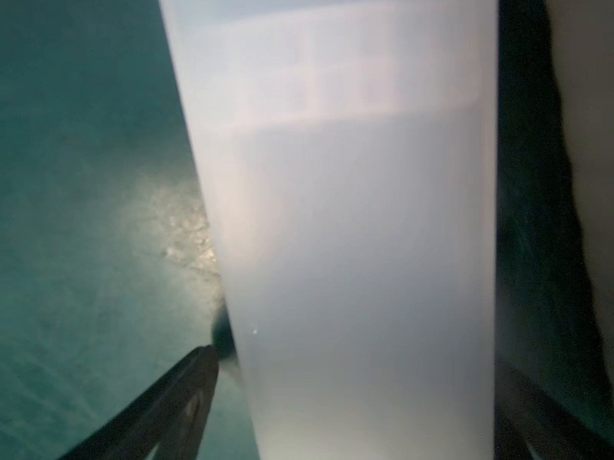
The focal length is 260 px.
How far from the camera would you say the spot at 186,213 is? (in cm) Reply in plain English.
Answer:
8.5cm from the camera.
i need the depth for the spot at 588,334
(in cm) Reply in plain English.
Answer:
Around 7.8cm.
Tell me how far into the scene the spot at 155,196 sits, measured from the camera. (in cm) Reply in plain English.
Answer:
Roughly 8.5cm.
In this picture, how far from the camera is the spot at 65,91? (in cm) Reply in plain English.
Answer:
It's 8.1cm away.
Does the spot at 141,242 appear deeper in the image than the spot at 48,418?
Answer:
no
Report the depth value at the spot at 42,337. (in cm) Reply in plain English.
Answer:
That's 10.4cm.
